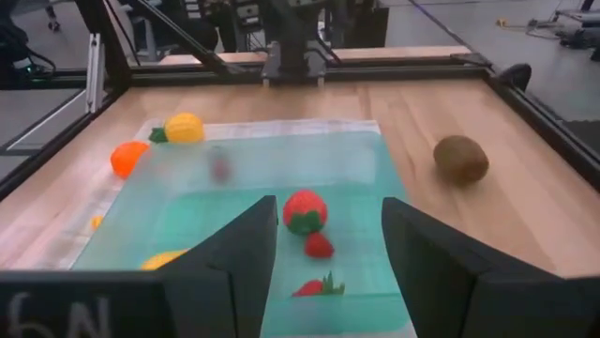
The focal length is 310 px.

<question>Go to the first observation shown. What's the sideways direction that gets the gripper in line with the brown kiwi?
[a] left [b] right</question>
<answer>b</answer>
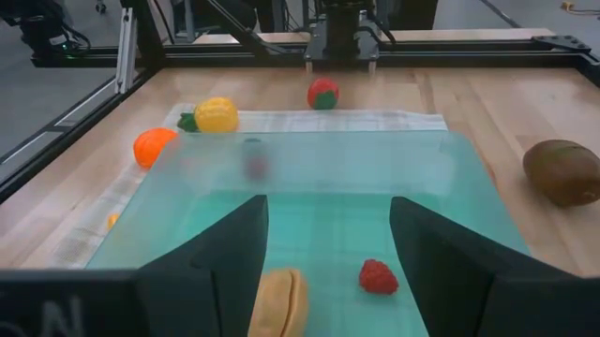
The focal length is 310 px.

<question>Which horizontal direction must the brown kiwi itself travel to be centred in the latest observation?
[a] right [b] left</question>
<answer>b</answer>
